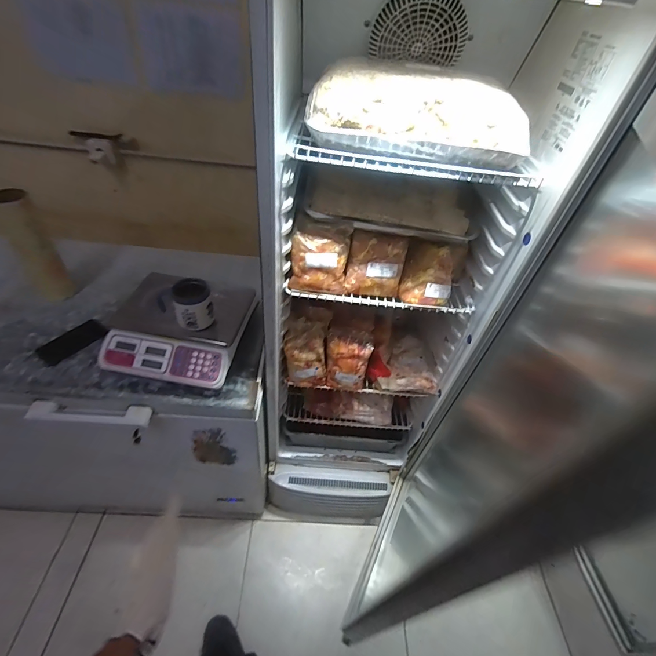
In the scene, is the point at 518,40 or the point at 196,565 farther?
the point at 196,565

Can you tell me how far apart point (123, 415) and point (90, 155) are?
3.064 ft

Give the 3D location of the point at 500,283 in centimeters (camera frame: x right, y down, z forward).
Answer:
(37.5, -9.7, 75.6)

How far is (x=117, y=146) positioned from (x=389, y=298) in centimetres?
115.1

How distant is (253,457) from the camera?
1.32 m

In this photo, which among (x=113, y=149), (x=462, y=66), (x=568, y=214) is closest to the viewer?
(x=568, y=214)

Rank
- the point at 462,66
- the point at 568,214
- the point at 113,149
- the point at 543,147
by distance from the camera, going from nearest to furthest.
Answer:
the point at 568,214 → the point at 543,147 → the point at 462,66 → the point at 113,149

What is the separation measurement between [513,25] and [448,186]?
0.31 m

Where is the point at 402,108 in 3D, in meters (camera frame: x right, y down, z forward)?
(0.120, -0.353, 0.561)

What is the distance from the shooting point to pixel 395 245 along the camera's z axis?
79.0 centimetres

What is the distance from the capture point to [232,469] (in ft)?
4.25

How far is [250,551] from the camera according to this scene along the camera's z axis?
1.43 m

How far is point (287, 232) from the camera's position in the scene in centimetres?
73.9

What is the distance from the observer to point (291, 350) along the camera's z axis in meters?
1.00

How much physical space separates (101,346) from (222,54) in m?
0.99

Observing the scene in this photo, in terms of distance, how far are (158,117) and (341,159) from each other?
3.168 feet

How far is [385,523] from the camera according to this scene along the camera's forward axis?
1.24 m

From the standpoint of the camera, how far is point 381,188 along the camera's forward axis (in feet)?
2.73

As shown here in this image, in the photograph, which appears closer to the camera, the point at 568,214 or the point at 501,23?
the point at 568,214

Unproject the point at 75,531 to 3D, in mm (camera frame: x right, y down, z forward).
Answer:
(-771, 622, 1066)

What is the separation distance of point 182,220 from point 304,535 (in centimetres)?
141.9

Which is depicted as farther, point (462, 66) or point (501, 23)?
point (462, 66)

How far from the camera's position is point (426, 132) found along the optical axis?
1.885 ft
